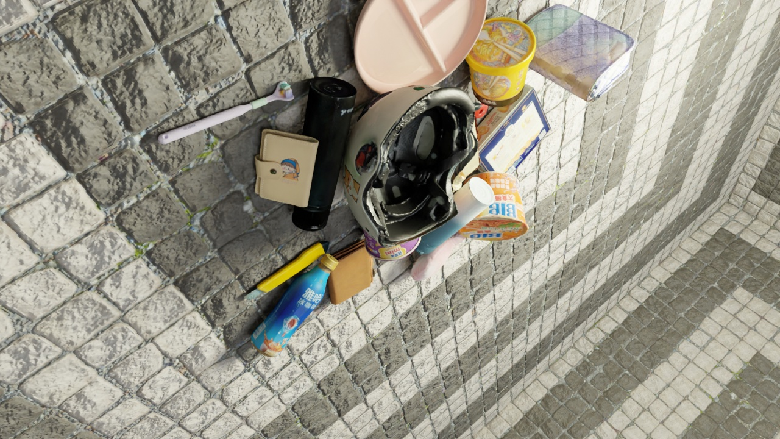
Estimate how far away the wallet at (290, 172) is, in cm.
82.6
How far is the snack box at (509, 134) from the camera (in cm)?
119.4
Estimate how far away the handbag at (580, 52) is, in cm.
101.6
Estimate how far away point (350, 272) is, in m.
1.11
